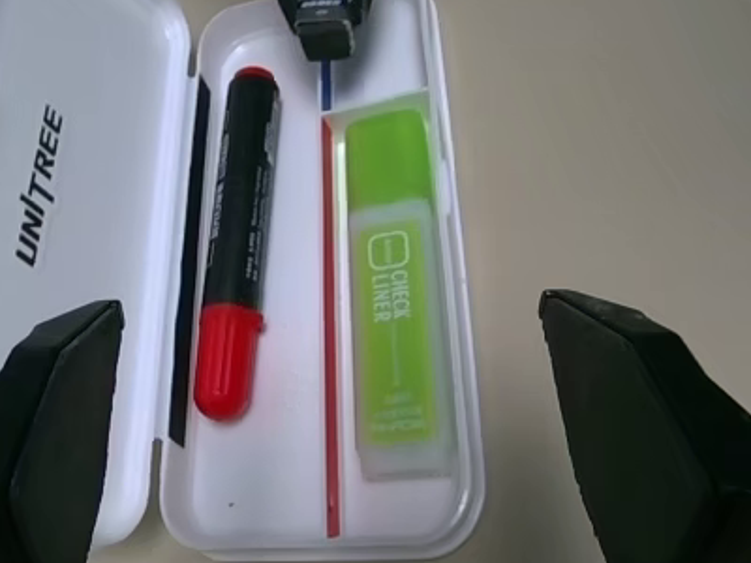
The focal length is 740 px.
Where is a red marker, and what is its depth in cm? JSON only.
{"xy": [229, 318], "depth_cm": 21.4}
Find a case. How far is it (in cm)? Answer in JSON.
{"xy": [55, 139], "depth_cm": 21.7}
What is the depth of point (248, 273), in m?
0.221
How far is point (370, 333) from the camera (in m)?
0.199
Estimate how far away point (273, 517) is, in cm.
19.7
